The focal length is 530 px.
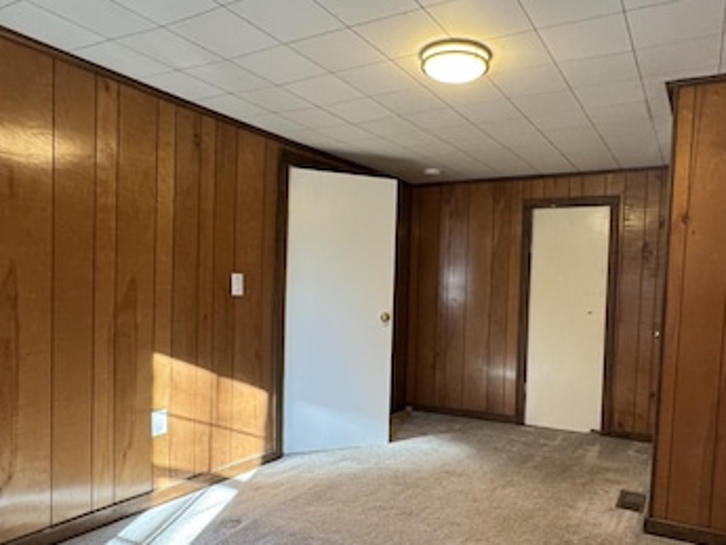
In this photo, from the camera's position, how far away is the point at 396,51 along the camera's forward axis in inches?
91.7

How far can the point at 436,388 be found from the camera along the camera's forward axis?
16.4ft

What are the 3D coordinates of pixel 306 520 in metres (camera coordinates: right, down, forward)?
(-0.27, 1.26, 2.63)

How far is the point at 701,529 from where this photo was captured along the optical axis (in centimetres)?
224

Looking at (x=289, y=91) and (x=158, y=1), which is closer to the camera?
(x=158, y=1)

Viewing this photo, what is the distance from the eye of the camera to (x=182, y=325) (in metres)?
3.09

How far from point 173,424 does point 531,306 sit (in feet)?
9.75

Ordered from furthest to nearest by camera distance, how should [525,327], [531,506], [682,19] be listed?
[525,327], [531,506], [682,19]

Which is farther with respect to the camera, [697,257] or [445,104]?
[445,104]

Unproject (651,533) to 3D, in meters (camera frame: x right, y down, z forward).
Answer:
(1.41, 1.27, 2.34)

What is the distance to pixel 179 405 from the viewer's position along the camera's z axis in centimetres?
307

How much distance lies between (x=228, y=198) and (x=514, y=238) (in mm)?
2480

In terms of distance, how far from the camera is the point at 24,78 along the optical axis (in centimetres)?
248

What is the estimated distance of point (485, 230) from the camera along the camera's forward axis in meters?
4.78

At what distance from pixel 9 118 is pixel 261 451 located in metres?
2.28

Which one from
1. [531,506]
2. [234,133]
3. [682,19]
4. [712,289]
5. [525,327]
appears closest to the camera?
[682,19]

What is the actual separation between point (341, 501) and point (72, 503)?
1.28 metres

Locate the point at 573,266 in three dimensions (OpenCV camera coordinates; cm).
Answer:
(180, -4, 434)

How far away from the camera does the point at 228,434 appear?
334 cm

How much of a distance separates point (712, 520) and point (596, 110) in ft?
7.11

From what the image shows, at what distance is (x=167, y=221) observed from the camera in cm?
302

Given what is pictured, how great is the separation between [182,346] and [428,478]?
1660 mm

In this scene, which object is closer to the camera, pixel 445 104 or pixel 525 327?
pixel 445 104
